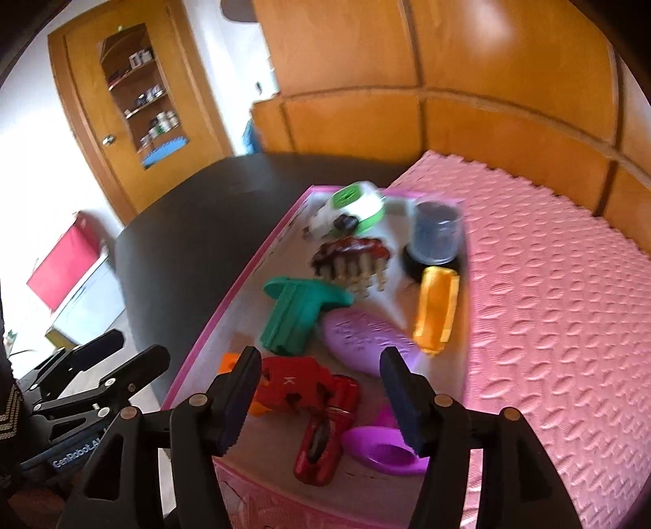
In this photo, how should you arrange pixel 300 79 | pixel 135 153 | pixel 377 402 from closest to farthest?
pixel 377 402, pixel 300 79, pixel 135 153

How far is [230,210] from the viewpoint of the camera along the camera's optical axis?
1.508 feet

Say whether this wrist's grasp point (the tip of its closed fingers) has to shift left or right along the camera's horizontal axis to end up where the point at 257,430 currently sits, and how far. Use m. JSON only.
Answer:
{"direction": "left", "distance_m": 0.045}

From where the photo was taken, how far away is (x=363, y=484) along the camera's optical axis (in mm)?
116

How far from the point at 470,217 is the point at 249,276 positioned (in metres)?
0.261

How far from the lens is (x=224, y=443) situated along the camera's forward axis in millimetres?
62

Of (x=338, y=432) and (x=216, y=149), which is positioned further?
(x=216, y=149)

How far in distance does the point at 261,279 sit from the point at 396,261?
0.429 ft

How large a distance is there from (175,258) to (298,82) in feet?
1.625

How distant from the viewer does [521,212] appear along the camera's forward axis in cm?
24.9

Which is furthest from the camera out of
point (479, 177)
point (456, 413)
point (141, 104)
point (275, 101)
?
point (141, 104)

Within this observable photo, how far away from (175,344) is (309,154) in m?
0.554

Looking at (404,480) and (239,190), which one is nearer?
(404,480)

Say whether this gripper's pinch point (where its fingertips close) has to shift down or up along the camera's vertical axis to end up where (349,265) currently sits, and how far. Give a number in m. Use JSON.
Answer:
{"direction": "up", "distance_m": 0.050}

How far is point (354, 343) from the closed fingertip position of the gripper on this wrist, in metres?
0.031

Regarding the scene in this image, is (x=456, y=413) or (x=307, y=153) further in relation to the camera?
(x=307, y=153)

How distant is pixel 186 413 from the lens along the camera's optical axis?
6.5 centimetres

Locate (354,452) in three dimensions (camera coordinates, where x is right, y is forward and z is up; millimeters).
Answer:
(19, 114, -92)

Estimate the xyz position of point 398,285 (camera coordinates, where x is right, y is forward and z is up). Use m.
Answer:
(0.068, 0.211, -0.001)

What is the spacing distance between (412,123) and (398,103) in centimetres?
4.9

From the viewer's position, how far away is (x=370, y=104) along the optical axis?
415mm

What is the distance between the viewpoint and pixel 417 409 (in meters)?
0.070

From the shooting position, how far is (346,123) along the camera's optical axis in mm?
486

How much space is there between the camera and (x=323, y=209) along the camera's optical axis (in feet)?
0.827

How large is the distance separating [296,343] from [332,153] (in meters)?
0.555

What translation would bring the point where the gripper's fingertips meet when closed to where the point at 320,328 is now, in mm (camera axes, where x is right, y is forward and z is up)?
(-1, 42, 6)

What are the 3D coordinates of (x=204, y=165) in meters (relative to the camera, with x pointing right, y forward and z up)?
(-0.882, 1.610, 0.905)
